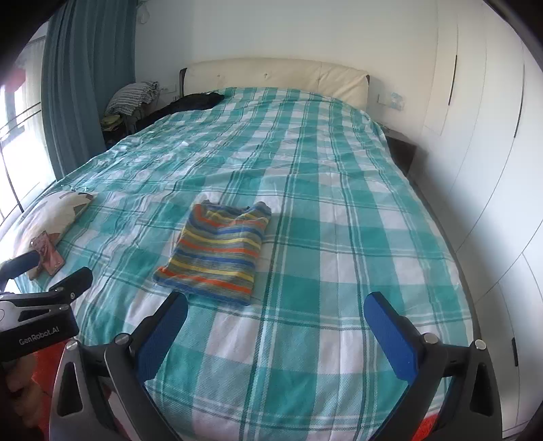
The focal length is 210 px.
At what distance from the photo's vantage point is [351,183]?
2.040 feet

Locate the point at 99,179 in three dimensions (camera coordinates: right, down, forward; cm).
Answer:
(-73.8, -22.2, 62.4)

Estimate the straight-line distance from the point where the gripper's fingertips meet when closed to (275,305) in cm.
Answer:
21.9

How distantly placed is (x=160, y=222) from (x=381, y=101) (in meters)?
1.92

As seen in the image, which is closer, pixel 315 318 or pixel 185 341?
pixel 185 341

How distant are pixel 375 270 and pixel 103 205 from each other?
0.79 m

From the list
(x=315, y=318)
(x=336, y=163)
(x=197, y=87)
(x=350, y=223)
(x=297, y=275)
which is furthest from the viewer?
(x=197, y=87)

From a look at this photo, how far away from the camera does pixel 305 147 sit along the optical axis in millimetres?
889

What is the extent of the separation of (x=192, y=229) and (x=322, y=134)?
3.002 feet

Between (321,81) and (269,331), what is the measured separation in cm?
167.7

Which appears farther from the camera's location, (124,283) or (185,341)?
(124,283)

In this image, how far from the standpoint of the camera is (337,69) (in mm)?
1198

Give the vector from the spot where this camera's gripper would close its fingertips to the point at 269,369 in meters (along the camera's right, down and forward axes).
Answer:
(-0.008, 0.161, 0.123)

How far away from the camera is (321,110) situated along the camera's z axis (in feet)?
4.03

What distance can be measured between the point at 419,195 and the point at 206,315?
1.81 meters

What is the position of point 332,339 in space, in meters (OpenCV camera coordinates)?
(0.092, 0.170, 0.291)

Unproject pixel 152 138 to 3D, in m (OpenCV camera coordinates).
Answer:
(-0.757, -0.582, 1.025)

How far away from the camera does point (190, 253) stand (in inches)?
14.81

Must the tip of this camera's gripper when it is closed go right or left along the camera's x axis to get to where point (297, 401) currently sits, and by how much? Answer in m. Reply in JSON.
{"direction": "right", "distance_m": 0.031}

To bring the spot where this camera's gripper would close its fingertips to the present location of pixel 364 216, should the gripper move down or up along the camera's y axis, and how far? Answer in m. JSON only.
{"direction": "up", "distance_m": 0.079}

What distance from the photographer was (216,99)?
1.30 metres

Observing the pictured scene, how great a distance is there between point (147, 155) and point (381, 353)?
1098mm

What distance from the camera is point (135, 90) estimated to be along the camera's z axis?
1357mm

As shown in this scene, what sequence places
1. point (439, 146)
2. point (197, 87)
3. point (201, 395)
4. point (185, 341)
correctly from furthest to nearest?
point (197, 87)
point (439, 146)
point (185, 341)
point (201, 395)

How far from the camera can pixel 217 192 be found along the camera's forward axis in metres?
0.56

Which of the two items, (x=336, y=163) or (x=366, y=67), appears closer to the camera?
(x=336, y=163)

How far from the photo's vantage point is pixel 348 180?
637 mm
